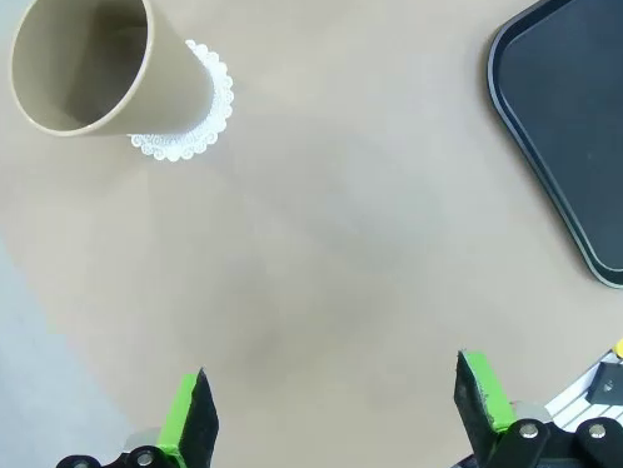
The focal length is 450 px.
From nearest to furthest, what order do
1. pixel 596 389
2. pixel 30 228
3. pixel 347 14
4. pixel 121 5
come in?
pixel 121 5 → pixel 347 14 → pixel 30 228 → pixel 596 389

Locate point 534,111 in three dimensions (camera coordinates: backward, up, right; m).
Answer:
(-0.331, 0.100, 0.182)

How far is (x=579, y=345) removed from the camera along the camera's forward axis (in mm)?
361

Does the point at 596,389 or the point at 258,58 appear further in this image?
the point at 596,389

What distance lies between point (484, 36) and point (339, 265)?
222 mm

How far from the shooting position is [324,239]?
0.353 meters

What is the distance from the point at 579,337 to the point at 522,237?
0.390 ft

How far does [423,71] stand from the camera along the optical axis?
13.06 inches

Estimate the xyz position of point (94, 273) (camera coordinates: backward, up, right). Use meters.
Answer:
(-0.363, -0.035, -0.189)

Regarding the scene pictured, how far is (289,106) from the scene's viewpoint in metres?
0.339

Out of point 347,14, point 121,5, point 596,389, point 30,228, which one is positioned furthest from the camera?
point 596,389

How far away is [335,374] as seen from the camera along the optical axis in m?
0.370

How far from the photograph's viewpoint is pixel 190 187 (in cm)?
35.0

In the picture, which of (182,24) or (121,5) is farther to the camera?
(182,24)

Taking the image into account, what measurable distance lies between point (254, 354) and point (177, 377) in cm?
7.5

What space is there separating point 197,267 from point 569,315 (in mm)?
328

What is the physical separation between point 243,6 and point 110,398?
14.37 inches

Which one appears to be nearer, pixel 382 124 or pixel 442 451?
pixel 382 124

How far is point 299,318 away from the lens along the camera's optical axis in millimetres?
363

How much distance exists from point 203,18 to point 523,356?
1.302 ft

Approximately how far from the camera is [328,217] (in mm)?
351

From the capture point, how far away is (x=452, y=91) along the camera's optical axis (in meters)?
0.333

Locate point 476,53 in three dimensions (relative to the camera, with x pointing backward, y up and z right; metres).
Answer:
(-0.328, 0.146, 0.131)
